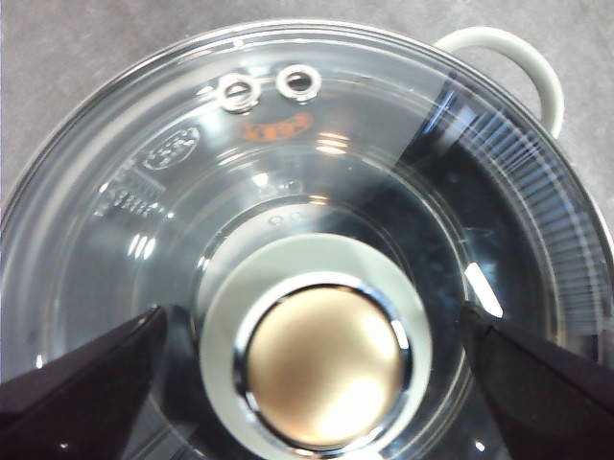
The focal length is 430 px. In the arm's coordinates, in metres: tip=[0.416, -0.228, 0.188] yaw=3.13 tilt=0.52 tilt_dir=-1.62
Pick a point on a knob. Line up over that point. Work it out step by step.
Knob: pixel (321, 356)
Spot straight below the gripper: (314, 318)
Gap right in the image ≈ 0.002 m
Gap up in the image ≈ -0.008 m
Image right, in the arm's axes = (cos(yaw), sin(yaw)) = (cos(3.13), sin(3.13)) = (-1.000, 0.012)
Image up, in the arm's axes = (-sin(yaw), cos(yaw)) = (-0.012, -1.000)
Move = gap right · image right + gap up · image up = 0.002 · (-1.000, 0.012) + (-0.008) · (-0.012, -1.000) = (-0.002, 0.008) m
New position = tip + move = (0.416, -0.228) + (-0.002, 0.008) = (0.414, -0.220) m
Distance to move = √((-0.002)² + 0.008²) = 0.008 m
Lined up to begin with (within 0.02 m)? 0.008 < 0.02, so yes
